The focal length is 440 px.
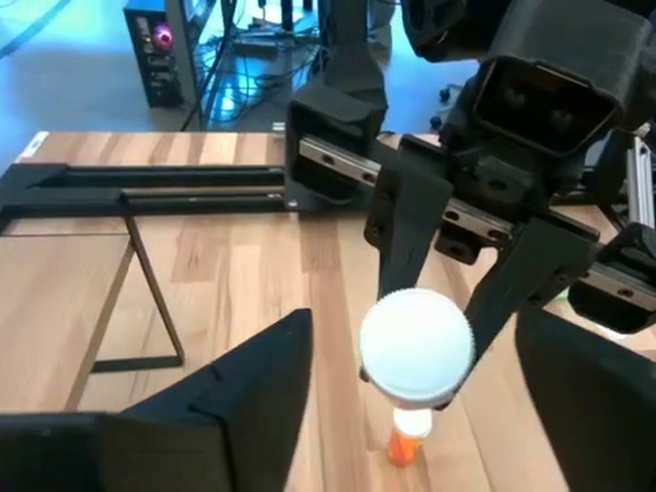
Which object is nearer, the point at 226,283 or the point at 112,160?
the point at 226,283

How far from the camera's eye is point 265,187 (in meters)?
0.565

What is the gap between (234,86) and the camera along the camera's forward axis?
2.392m

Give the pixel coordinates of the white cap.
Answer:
(413, 343)

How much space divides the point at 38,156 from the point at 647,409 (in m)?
0.707

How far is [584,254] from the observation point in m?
0.158

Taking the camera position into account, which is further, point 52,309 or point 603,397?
point 52,309

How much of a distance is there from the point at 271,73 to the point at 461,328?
2.636 metres

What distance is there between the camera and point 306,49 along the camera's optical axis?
2.756 metres

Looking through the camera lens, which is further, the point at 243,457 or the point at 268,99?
the point at 268,99

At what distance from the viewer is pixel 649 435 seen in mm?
57

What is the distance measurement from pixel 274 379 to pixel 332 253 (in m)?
0.421

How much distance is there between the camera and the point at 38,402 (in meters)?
0.211

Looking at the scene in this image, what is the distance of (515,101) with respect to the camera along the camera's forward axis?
15.5cm

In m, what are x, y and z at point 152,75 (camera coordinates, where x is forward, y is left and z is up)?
(2.303, 0.867, 0.849)

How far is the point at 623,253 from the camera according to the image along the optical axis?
0.170 m

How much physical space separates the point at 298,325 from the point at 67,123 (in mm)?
2517

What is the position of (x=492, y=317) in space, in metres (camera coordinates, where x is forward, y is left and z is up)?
(0.159, -0.061, -0.027)
